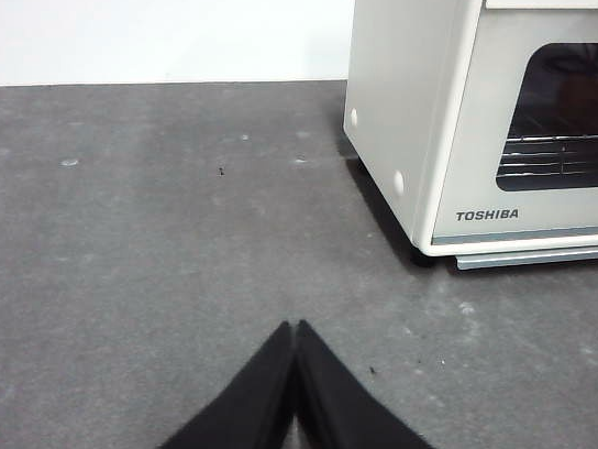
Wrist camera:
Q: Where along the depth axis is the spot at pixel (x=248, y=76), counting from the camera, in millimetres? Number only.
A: 716
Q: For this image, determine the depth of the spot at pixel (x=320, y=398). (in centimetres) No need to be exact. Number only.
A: 8
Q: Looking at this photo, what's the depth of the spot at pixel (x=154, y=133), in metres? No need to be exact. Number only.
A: 0.55
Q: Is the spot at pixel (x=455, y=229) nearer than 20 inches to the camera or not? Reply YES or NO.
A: YES
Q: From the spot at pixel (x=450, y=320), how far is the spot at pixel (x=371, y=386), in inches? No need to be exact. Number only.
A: 3
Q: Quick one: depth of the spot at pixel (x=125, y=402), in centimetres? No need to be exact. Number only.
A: 26
